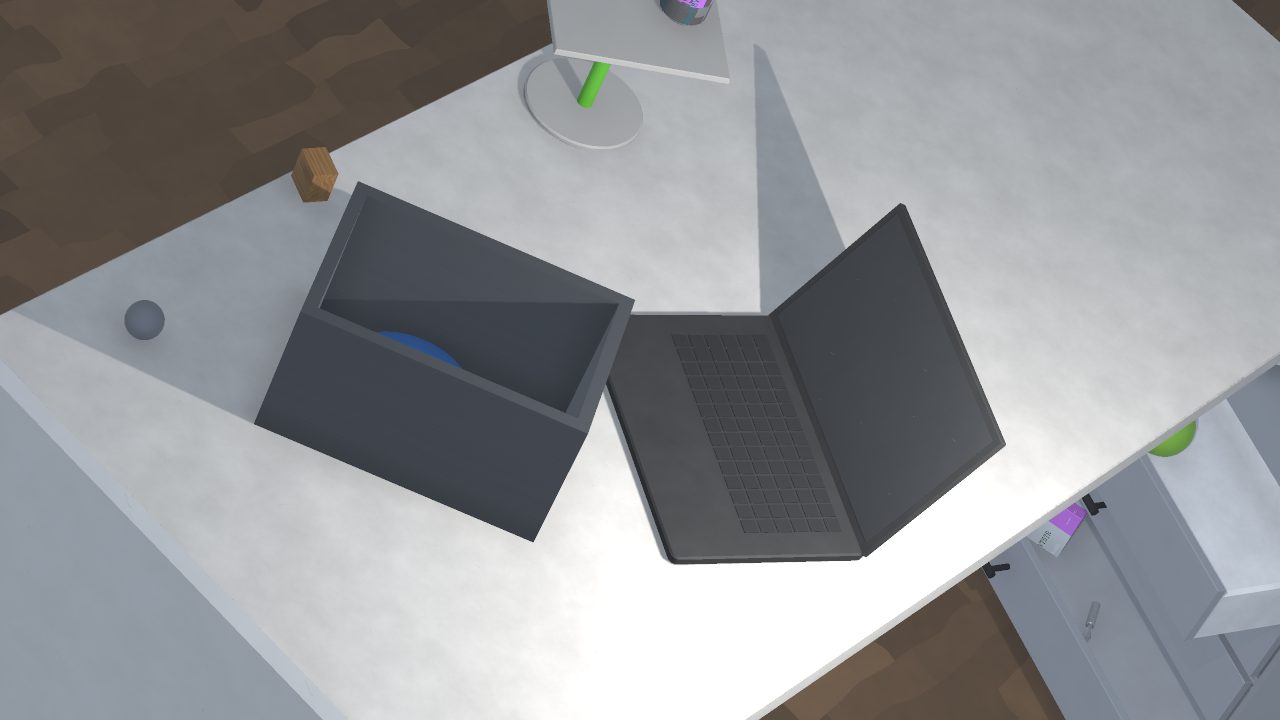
lens-to-laptop at pixel <805, 412> distance (feet):
14.4
estimated 3D distance, the block at pixel <314, 174> to the laptop at pixel <805, 412> (feet):
1.9
front-most of the spot at pixel <538, 41>, the ball at pixel <144, 320>:
ball at pixel <144, 320>
depth to the spot at pixel <458, 459> (feet):
13.5
the block at pixel <314, 174> observed depth (feet):
14.2
